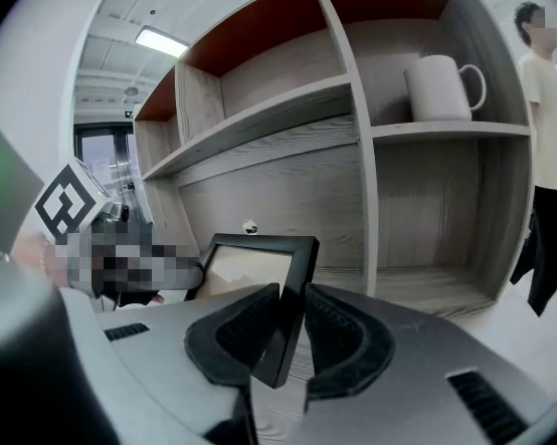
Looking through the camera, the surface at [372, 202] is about 154 millimeters away.
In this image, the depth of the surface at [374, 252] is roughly 174 millimeters.
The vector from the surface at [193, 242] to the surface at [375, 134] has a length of 678 millimeters.
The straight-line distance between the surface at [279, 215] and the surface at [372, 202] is 249 millimeters.
